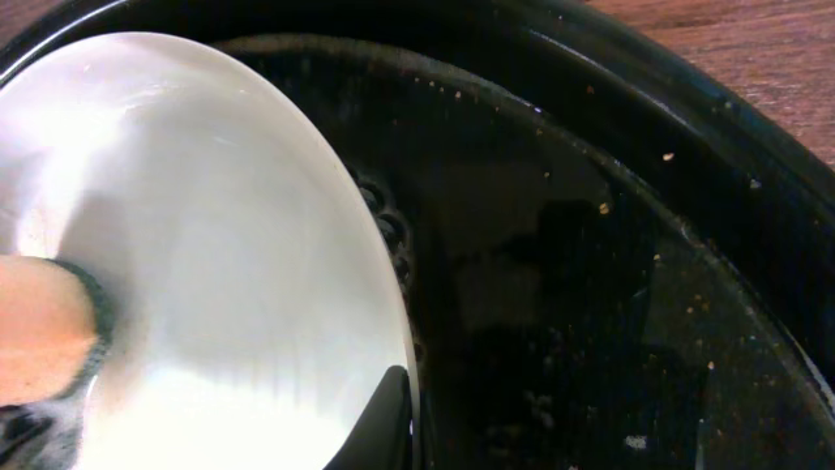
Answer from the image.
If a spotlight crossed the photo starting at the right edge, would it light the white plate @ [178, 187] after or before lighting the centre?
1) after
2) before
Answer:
1
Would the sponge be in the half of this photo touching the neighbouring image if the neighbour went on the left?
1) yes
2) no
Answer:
1
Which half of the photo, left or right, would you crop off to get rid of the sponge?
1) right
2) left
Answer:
2
